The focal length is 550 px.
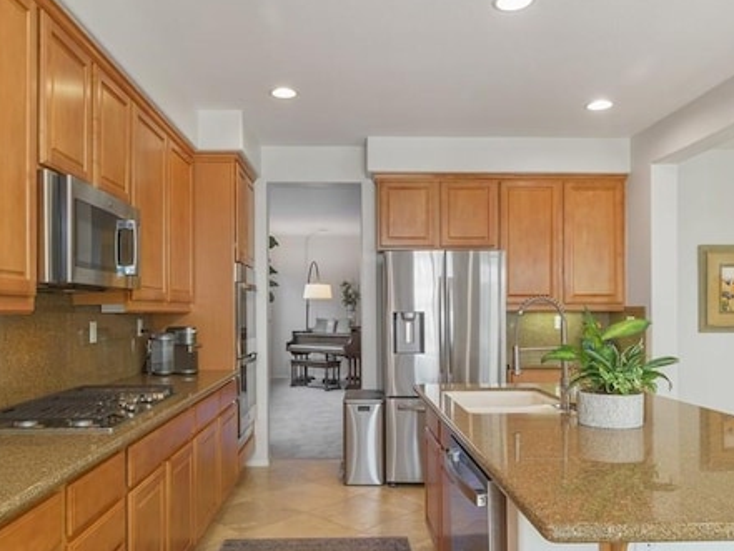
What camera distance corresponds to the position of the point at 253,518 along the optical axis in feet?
10.9

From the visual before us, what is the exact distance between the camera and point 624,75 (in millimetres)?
3260

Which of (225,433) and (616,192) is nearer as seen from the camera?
(225,433)

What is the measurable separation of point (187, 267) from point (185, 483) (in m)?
1.55

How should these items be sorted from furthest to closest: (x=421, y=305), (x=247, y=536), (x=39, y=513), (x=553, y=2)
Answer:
(x=421, y=305) > (x=247, y=536) > (x=553, y=2) > (x=39, y=513)

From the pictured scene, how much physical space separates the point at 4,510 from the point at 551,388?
7.56 ft

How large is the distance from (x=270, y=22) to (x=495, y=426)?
2.04 m

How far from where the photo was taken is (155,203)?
3029 millimetres

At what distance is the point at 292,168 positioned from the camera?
464 cm

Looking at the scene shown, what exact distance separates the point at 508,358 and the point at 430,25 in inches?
104

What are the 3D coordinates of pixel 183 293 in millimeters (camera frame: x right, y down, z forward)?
(-1173, 120, 3484)

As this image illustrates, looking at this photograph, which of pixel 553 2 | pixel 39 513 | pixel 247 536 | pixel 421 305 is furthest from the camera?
pixel 421 305

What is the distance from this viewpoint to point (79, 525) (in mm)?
1485

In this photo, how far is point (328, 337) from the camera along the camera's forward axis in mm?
9378

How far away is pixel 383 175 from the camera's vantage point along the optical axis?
14.2 feet

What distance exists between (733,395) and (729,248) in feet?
3.92

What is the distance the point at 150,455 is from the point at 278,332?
8524 millimetres

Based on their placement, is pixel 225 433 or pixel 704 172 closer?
pixel 225 433

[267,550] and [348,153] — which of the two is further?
[348,153]

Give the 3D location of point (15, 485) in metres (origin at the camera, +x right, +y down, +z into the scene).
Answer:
(-0.83, 0.49, 1.25)

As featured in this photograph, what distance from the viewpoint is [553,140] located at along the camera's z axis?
4433mm

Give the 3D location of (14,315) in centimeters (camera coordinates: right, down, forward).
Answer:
(-139, 16, 213)

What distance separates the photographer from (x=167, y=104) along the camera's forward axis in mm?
3154
